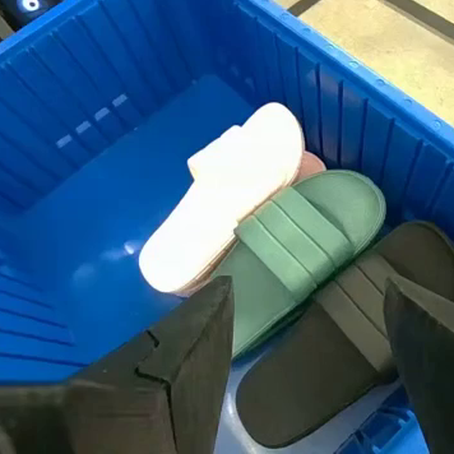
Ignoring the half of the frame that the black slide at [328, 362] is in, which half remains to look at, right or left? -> Left
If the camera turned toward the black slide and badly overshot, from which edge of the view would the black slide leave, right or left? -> Left
